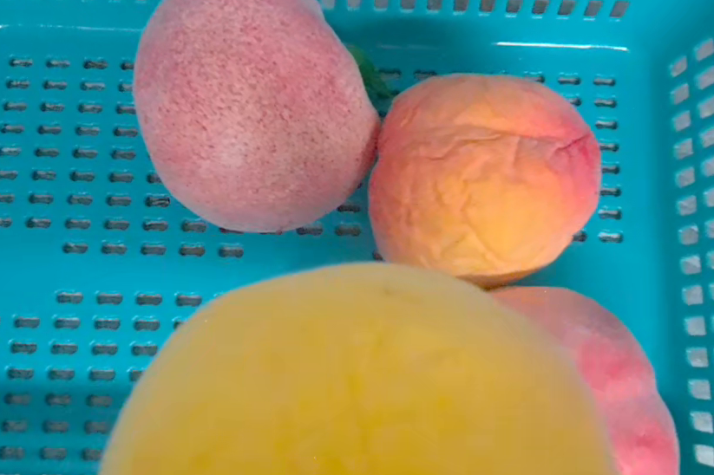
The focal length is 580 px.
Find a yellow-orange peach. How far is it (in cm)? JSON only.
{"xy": [488, 169], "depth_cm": 16.7}
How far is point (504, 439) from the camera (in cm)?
6.8
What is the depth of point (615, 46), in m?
0.24
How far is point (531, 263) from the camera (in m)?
0.18
